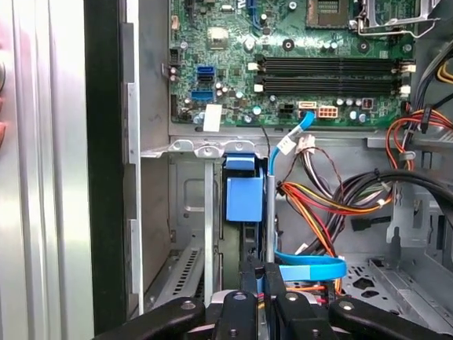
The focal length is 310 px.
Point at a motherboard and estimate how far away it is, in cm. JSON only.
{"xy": [268, 47], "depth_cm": 31.5}
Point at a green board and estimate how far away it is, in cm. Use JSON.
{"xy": [227, 51], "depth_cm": 31.6}
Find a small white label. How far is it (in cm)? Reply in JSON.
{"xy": [214, 110], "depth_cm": 26.5}
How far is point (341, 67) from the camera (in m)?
0.310
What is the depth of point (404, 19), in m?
0.291
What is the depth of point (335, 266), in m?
0.172
